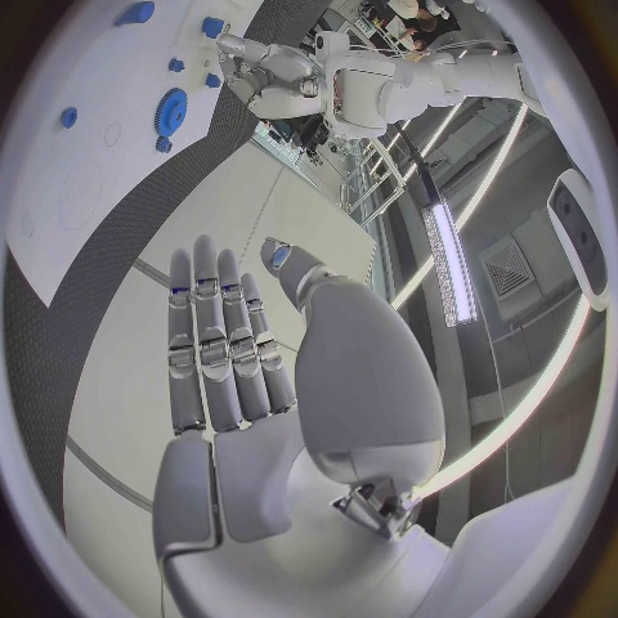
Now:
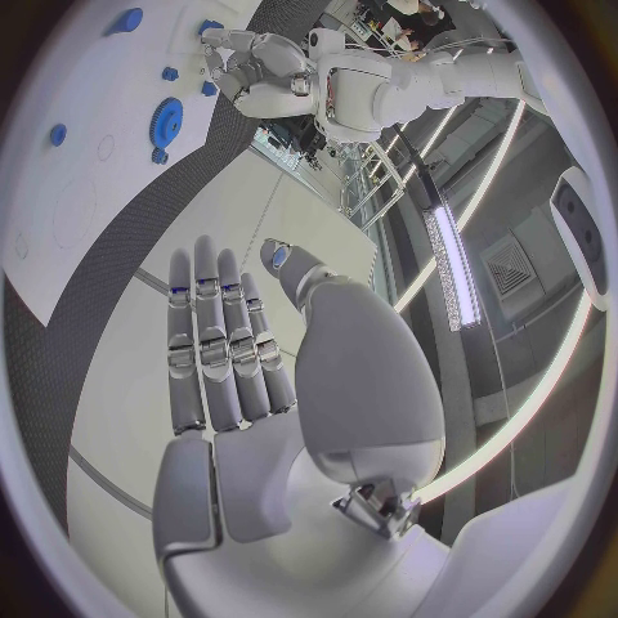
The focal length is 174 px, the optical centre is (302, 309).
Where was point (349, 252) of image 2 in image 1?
[348, 248]
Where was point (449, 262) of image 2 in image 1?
[447, 259]
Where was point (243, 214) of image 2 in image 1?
[243, 207]
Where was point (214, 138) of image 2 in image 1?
[216, 129]
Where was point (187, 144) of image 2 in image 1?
[190, 134]
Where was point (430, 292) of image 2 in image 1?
[428, 290]
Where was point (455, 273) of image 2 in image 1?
[452, 271]
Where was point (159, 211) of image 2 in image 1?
[161, 200]
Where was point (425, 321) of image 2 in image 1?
[423, 319]
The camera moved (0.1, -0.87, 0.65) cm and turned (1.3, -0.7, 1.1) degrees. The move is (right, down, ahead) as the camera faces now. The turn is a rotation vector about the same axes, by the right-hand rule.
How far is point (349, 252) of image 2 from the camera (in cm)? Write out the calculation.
Same point in image 1: (348, 248)
Lens distortion: too large to triangulate
Estimated depth ≈ 140.5 cm
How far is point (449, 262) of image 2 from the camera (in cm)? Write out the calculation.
Same point in image 1: (447, 259)
Lens distortion: too large to triangulate
Estimated depth ≈ 46.0 cm
